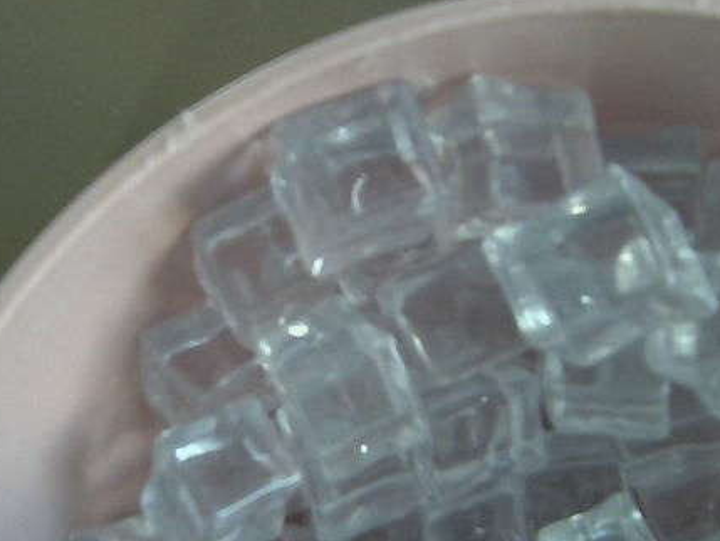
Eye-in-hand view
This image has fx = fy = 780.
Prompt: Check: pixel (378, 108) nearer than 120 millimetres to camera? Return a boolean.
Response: false

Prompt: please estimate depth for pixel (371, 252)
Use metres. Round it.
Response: Around 0.15 metres.

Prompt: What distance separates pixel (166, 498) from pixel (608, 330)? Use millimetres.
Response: Around 93 millimetres, point to point.

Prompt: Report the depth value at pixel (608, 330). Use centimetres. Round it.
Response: Approximately 15 centimetres.

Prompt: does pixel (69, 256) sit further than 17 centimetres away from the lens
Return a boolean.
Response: false

